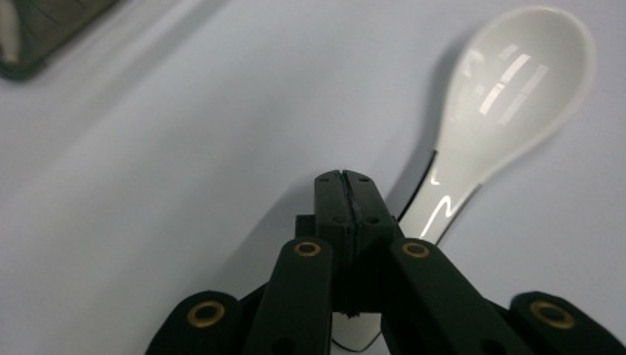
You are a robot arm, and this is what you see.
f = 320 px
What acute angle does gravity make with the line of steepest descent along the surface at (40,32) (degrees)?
Approximately 1°
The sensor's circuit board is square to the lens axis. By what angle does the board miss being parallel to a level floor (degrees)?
Approximately 15°
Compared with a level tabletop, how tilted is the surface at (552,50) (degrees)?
Approximately 6°
